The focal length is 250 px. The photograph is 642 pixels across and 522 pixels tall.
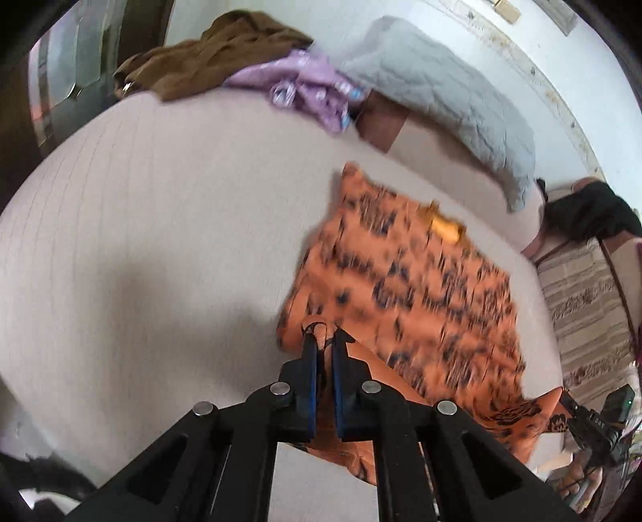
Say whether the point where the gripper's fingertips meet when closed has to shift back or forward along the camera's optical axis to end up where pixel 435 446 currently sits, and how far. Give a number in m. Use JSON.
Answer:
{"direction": "back", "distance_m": 0.077}

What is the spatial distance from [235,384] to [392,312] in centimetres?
18.6

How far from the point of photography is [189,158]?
0.926 ft

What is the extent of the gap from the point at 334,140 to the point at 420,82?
0.25m

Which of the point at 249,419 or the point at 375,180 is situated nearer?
the point at 249,419

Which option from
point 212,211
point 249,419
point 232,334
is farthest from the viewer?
point 212,211

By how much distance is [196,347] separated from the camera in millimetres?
182

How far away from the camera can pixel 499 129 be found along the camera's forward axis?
413 millimetres

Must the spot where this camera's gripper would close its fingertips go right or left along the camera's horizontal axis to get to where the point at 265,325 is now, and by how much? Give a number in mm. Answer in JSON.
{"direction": "left", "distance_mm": 50}

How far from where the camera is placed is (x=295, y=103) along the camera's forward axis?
42.7cm

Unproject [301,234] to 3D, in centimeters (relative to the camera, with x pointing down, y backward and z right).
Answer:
(-4.9, -29.2, -2.2)

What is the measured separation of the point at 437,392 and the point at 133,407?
307 mm

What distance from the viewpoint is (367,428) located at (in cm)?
6.3

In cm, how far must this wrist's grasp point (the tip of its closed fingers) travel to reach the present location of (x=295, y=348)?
8.6

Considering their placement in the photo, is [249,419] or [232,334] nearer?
[249,419]

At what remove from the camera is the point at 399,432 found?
5.3cm

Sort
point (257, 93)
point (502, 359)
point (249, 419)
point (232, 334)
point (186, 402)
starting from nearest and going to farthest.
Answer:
point (249, 419), point (186, 402), point (232, 334), point (502, 359), point (257, 93)

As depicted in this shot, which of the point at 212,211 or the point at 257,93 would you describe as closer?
the point at 212,211

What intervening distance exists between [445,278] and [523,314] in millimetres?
367

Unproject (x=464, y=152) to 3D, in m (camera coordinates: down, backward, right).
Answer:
(-0.324, -0.507, 0.380)

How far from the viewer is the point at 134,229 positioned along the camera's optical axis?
0.20 m

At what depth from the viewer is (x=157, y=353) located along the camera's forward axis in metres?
0.16

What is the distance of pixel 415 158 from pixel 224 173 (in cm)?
49.0

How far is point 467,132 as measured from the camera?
43.4 centimetres

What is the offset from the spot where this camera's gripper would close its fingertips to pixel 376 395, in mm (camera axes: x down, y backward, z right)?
(3, 61, 18)

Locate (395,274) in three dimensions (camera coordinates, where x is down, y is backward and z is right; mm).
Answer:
(-2, -296, 92)

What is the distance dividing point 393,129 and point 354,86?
0.15m
